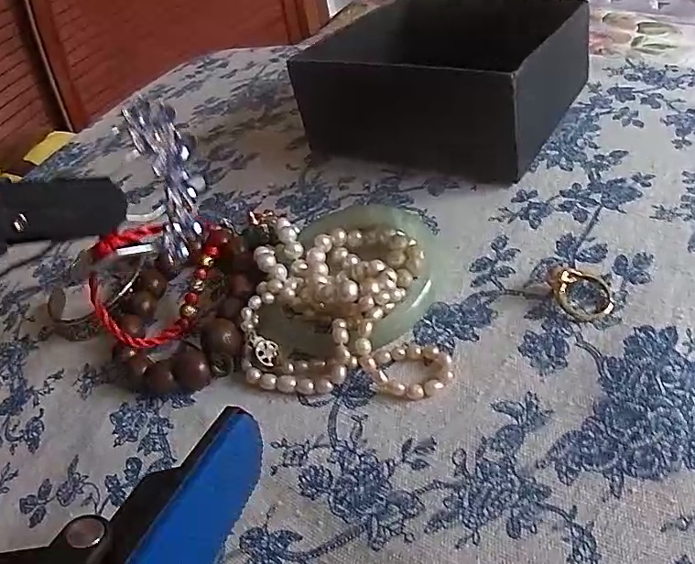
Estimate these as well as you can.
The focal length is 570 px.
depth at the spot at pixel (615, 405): 15.7 cm
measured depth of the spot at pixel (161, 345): 22.9 cm
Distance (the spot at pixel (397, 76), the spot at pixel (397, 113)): 2.0 cm
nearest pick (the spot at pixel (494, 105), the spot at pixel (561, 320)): the spot at pixel (561, 320)
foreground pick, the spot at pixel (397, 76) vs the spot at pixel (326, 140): the spot at pixel (397, 76)
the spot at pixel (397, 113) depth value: 26.2 cm
